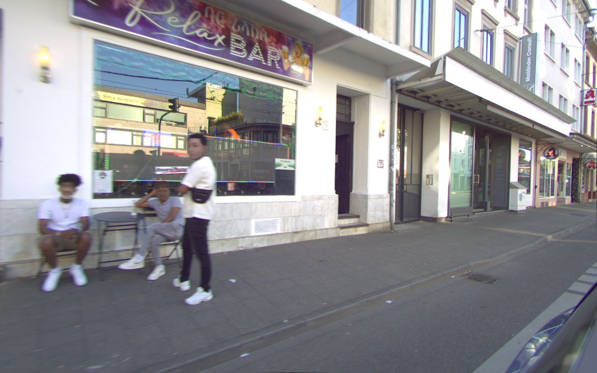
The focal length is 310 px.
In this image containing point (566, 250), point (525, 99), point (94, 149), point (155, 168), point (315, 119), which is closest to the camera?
point (94, 149)

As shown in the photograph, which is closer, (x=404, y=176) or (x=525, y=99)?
(x=404, y=176)

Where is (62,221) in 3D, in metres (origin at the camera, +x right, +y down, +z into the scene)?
(-2.77, 0.45, 3.68)

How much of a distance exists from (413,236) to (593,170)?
27.9 meters

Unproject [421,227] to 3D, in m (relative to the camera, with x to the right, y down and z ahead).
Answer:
(3.63, 1.23, 8.83)

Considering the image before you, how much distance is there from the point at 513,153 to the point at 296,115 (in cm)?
1220

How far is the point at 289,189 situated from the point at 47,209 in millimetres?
3868

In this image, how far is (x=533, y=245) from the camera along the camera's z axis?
7774 mm

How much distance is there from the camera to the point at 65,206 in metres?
3.69

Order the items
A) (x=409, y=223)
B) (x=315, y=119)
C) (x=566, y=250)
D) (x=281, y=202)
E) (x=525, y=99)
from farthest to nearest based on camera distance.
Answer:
(x=525, y=99), (x=409, y=223), (x=566, y=250), (x=315, y=119), (x=281, y=202)

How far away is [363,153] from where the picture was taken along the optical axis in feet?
26.1

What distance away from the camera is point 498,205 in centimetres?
1407

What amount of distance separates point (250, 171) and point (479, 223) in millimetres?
8084

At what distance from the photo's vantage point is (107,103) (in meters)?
8.80

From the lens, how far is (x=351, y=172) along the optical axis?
8.16 meters

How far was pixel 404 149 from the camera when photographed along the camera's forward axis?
11003 mm

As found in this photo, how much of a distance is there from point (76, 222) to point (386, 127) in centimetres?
698

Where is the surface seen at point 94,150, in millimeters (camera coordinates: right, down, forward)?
(-2757, -433, 4248)

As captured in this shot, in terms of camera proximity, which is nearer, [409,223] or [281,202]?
[281,202]

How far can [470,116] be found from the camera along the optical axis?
36.3 ft

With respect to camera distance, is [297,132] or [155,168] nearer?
[155,168]

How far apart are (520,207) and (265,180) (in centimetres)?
1308

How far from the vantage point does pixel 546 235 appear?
875 centimetres
